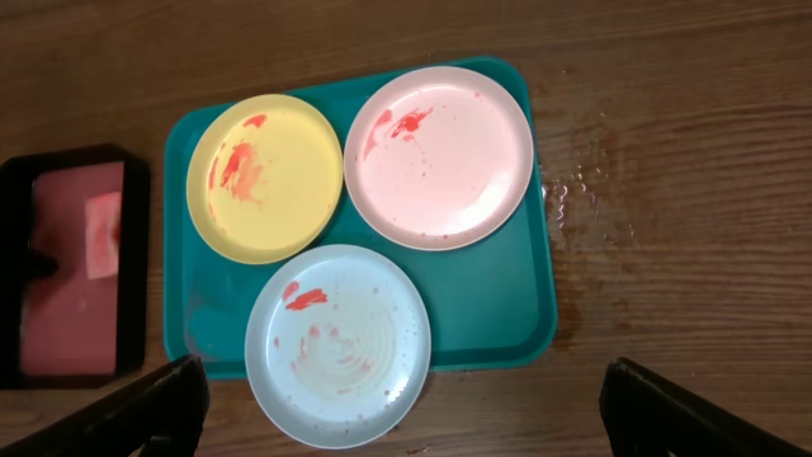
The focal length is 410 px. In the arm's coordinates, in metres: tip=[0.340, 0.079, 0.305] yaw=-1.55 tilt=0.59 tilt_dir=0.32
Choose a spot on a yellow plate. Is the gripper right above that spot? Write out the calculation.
Yellow plate: at (263, 178)
Going straight down, the gripper lands at: (465, 304)
Gap right in the picture: about -0.220 m
Gap up in the picture: about 0.134 m
Picture right, in the arm's axes = (cos(yaw), sin(yaw)) = (cos(-1.55), sin(-1.55)) = (0.021, -1.000)
Picture up, in the arm's axes = (-sin(yaw), cos(yaw)) = (1.000, 0.021)
Move = gap right * picture right + gap up * picture up = -0.220 * (0.021, -1.000) + 0.134 * (1.000, 0.021) = (0.129, 0.223) m
New position = tip + move = (0.340, 0.079) + (0.129, 0.223) = (0.469, 0.302) m
Length of the move = sqrt(0.129^2 + 0.223^2) = 0.258 m
Lined up (within 0.02 m)? 0.258 >= 0.02, so no
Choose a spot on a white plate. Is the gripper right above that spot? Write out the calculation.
White plate: at (336, 337)
Going straight down, the gripper lands at: (465, 304)
Gap right in the picture: about -0.126 m
Gap up in the picture: about -0.034 m
Picture right, in the arm's axes = (cos(yaw), sin(yaw)) = (cos(-1.55), sin(-1.55)) = (0.021, -1.000)
Picture up, in the arm's axes = (-sin(yaw), cos(yaw)) = (1.000, 0.021)
Move = gap right * picture right + gap up * picture up = -0.126 * (0.021, -1.000) + (-0.034) * (1.000, 0.021) = (-0.037, 0.125) m
New position = tip + move = (0.340, 0.079) + (-0.037, 0.125) = (0.303, 0.204) m
Length of the move = sqrt((-0.037)^2 + 0.125^2) = 0.130 m
Lined up (within 0.02 m)? 0.130 >= 0.02, so no
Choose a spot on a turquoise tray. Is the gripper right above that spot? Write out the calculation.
Turquoise tray: at (484, 283)
Going straight down, the gripper lands at: (465, 304)
Gap right in the picture: about 0.017 m
Gap up in the picture: about 0.020 m
Picture right, in the arm's axes = (cos(yaw), sin(yaw)) = (cos(-1.55), sin(-1.55)) = (0.021, -1.000)
Picture up, in the arm's axes = (-sin(yaw), cos(yaw)) = (1.000, 0.021)
Move = gap right * picture right + gap up * picture up = 0.017 * (0.021, -1.000) + 0.020 * (1.000, 0.021) = (0.020, -0.017) m
New position = tip + move = (0.340, 0.079) + (0.020, -0.017) = (0.360, 0.062) m
Length of the move = sqrt(0.020^2 + (-0.017)^2) = 0.026 m
Lined up (within 0.02 m)? 0.026 >= 0.02, so no
